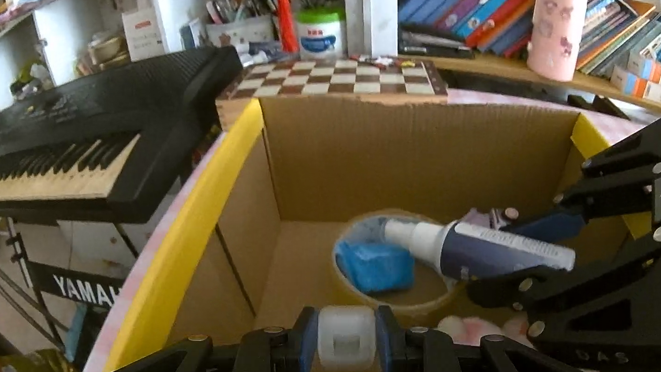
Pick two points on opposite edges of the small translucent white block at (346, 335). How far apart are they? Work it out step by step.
True size ≈ 2.4 cm
Edges: (346, 306), (347, 369)
Apparent size = √((347 − 346)² + (369 − 306)²) = 63 px
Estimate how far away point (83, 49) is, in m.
0.634
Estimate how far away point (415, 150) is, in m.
0.233
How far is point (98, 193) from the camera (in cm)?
33.0
